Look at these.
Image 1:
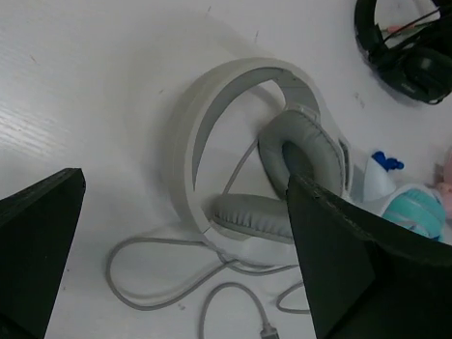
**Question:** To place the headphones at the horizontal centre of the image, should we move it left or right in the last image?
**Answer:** left

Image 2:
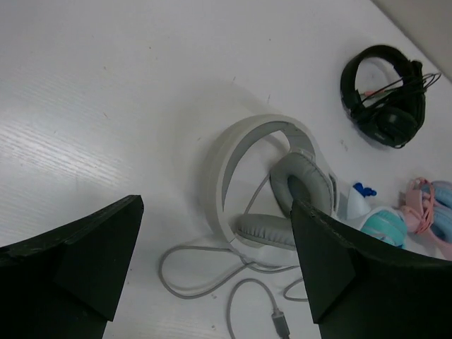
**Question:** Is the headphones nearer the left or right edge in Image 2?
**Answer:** right

